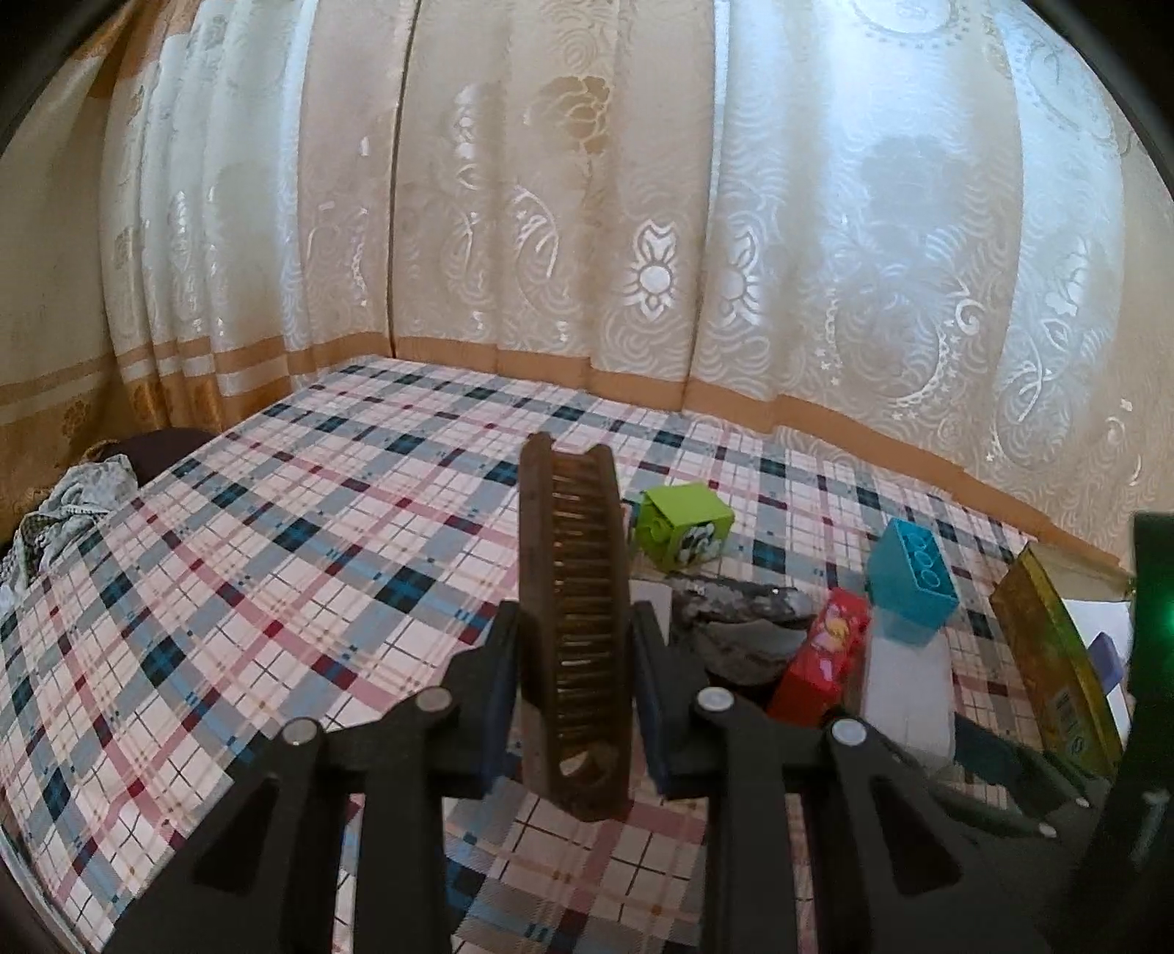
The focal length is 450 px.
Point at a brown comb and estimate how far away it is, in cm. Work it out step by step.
Position in the image: (572, 584)
Endpoints: (521, 627), (626, 625)
Size in the image = √((626 − 521)² + (627 − 625)²) = 105 px
Real size ≈ 2.6 cm
Distance from the camera = focal length × real size ÷ size in the image = 450 × 2.6 ÷ 105 = 11.1 cm
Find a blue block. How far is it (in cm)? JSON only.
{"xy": [910, 584], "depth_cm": 16.9}
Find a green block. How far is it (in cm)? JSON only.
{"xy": [682, 525], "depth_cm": 20.7}
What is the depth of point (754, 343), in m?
0.315
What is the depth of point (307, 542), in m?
0.213
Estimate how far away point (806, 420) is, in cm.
35.7
